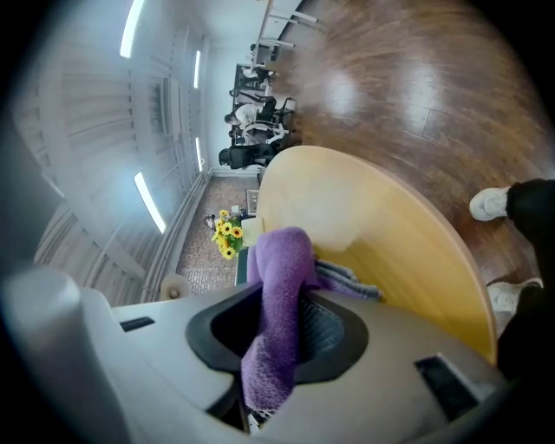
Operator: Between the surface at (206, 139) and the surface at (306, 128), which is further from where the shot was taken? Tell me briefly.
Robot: That would be the surface at (206, 139).
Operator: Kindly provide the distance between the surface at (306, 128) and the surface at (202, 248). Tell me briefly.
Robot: Approximately 3.2 meters.
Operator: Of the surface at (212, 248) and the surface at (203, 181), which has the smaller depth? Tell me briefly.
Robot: It's the surface at (212, 248).
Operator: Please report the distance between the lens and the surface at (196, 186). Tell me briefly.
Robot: It's about 4.1 meters away.
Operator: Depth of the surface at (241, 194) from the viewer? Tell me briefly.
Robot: The depth is 4.6 meters.
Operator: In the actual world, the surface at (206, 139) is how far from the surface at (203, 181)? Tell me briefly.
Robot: The distance is about 1.6 meters.
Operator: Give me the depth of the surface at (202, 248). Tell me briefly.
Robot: I'd estimate 2.9 meters.
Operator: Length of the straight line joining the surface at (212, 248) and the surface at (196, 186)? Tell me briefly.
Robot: Around 2.5 meters.
